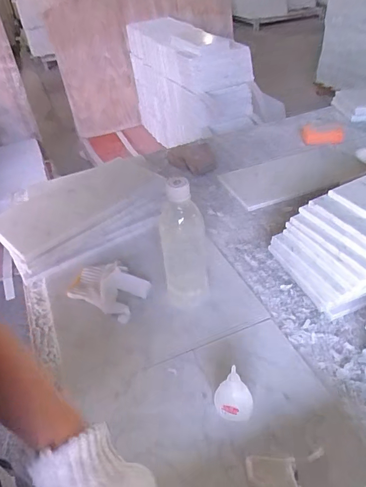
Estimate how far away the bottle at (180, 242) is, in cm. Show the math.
Edge pixels: (176, 177), (190, 306)
Actual size ≈ 18.7 cm
Size in pixels = sqrt((190 - 176)^2 + (306 - 177)^2) = 130 px
Focal length ≈ 380 px
Depth = focal length * actual size / size in pixels = 380 * 18.7 / 130 = 54.7 cm
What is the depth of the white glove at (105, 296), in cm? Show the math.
Edge pixels: (83, 268), (145, 298)
Actual size ≈ 11.1 cm
Size in pixels = sqrt((145 - 83)^2 + (298 - 268)^2) = 69 px
Depth = focal length * actual size / size in pixels = 380 * 11.1 / 69 = 61.1 cm
